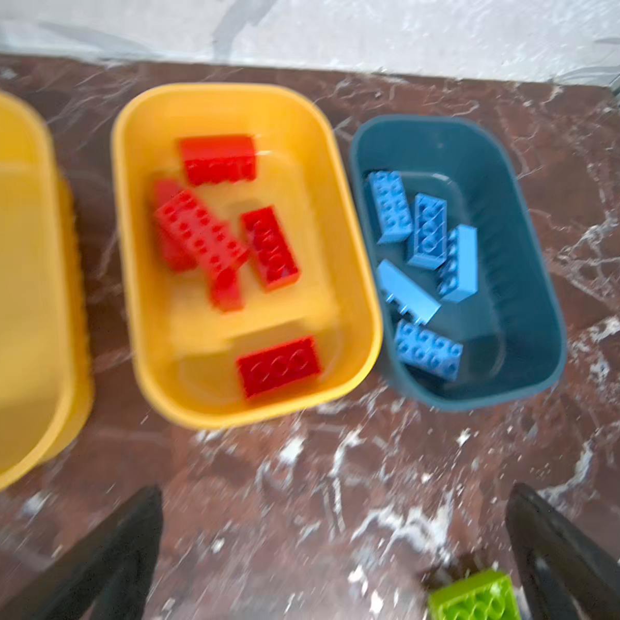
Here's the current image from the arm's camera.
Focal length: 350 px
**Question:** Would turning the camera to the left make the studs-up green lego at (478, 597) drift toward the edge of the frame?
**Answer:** yes

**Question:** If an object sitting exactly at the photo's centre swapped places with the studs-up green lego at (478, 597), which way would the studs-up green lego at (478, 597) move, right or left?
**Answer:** left

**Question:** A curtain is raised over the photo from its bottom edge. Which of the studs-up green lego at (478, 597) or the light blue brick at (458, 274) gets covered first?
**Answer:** the studs-up green lego

